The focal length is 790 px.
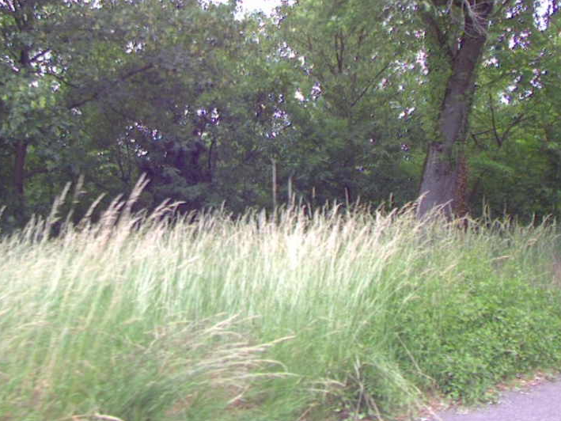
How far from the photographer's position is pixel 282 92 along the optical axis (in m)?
25.0

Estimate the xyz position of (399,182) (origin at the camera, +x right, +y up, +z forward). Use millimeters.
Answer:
(3440, 817, 23935)

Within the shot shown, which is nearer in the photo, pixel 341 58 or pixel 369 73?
pixel 341 58

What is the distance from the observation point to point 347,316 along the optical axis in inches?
263

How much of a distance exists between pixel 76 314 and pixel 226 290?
4.97ft

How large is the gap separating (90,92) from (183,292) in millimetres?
10078

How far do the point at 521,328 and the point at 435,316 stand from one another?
116 centimetres

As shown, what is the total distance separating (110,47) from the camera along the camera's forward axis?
19956mm

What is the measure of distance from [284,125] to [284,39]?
358 centimetres

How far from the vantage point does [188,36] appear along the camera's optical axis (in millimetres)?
16562

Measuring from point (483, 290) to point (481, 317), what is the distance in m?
0.47

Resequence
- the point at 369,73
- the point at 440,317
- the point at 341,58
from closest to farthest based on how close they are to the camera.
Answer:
1. the point at 440,317
2. the point at 341,58
3. the point at 369,73

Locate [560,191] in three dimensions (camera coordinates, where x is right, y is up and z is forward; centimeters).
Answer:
(995, 70, 2998)

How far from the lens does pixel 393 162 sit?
25.0 metres

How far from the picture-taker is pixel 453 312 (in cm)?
655

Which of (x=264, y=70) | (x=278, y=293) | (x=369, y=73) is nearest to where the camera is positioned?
(x=278, y=293)

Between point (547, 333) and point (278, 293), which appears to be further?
point (547, 333)

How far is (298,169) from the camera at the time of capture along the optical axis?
27190mm

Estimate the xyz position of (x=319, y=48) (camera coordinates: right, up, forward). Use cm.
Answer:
(123, 522, 2663)

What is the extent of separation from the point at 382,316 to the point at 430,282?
0.51 meters

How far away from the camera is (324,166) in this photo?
24.3 m

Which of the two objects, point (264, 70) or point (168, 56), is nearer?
point (168, 56)

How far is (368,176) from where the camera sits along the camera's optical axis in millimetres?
24999
